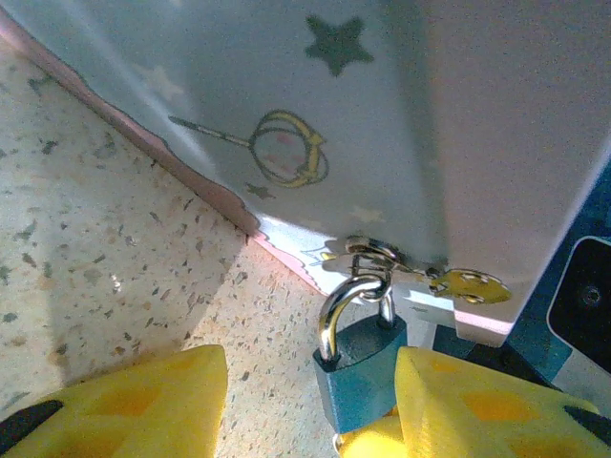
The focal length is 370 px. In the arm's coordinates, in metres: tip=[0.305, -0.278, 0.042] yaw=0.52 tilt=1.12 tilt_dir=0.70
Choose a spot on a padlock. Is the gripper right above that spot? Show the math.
Padlock: at (355, 358)
Where the gripper would land: (310, 364)
Gap right in the picture ≈ 0.001 m
Gap up in the picture ≈ 0.005 m
Picture right, in the arm's axes = (cos(yaw), sin(yaw)) = (cos(0.52), sin(0.52)) = (0.868, 0.497)
Picture up, in the arm's axes = (-sin(yaw), cos(yaw)) = (-0.497, 0.868)
Move = gap right × picture right + gap up × picture up = 0.001 × (0.868, 0.497) + 0.005 × (-0.497, 0.868) = (-0.002, 0.005) m
Goal = tip + move = (0.305, -0.278) + (-0.002, 0.005) = (0.303, -0.273) m
Length of the move = √((-0.002)² + 0.005²) = 0.005 m
Lined up (within 0.02 m)? 0.005 < 0.02, so yes
